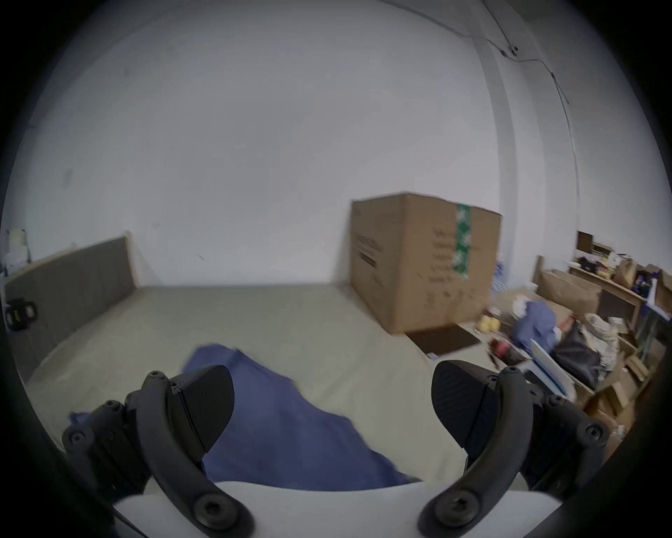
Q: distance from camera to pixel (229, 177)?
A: Around 37.3 in.
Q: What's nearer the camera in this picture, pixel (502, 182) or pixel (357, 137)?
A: Pixel (357, 137), by the look of it.
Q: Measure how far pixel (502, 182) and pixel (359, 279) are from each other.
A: About 67.3 in, straight-line.
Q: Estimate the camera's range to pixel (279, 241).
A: Estimated at 43.8 in.
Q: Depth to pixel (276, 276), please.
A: Estimated at 45.8 in.
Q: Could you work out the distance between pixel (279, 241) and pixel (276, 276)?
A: Roughly 8.4 in.
